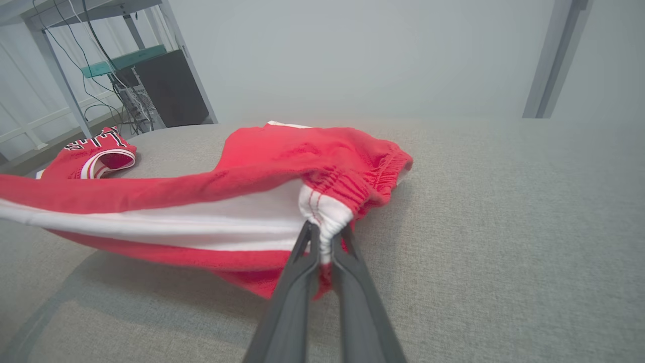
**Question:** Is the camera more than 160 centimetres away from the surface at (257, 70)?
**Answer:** No

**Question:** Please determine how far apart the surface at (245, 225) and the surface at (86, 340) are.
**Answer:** Around 20.2 centimetres

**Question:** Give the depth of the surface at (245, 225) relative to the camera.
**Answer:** Around 11.4 centimetres

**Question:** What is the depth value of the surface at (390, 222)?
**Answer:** Around 21.9 centimetres

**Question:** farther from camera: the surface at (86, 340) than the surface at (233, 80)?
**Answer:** No

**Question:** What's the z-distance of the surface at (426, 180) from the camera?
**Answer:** Around 25.8 centimetres

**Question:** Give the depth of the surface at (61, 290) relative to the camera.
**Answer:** Around 23.0 centimetres

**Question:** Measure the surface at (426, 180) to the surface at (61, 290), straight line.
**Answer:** Around 38.0 centimetres

